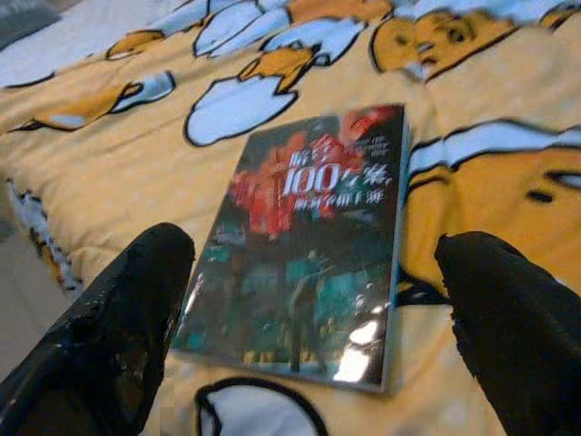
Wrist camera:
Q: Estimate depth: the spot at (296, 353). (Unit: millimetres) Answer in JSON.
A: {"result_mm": 196}
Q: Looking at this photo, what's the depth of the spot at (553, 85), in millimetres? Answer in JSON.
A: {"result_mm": 256}
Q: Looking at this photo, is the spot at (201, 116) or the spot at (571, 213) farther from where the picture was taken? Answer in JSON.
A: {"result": "spot at (201, 116)"}
